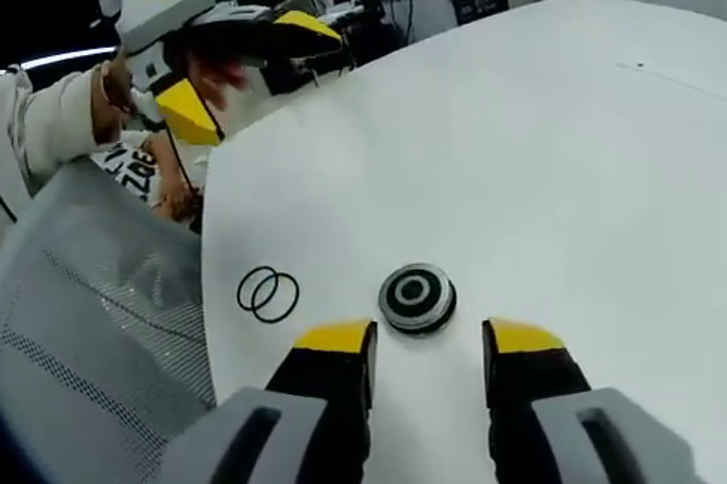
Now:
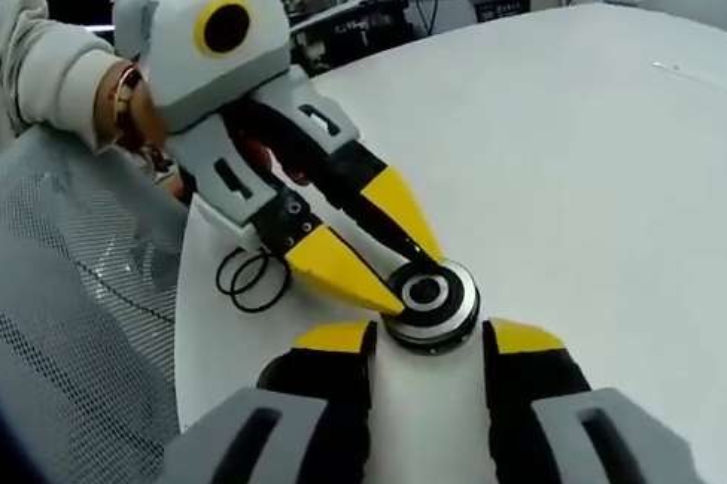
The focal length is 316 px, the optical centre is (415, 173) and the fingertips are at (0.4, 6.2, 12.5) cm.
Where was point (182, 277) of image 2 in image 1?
[206, 299]
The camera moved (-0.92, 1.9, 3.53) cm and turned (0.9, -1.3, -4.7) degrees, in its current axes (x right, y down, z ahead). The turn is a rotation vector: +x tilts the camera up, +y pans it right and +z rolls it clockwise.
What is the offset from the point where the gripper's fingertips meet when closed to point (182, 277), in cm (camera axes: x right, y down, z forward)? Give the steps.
Match in image 1: (206, 299)
Lens distortion: too large to triangulate
Depth by eye ≈ 18.3 cm
Right of the camera ≈ -17.8 cm
Down from the camera ≈ 8.0 cm
Offset = (right, down, depth) - fingertips = (-17.8, 8.0, 18.3) - (0.4, 6.2, 12.5) = (-18.2, 1.8, 5.8) cm
Between the fingers? no
